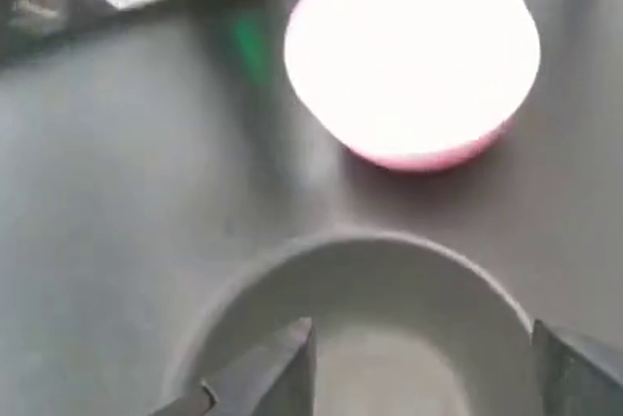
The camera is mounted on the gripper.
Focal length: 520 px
- fingertips → the pink bowl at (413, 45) (cm): 31.2
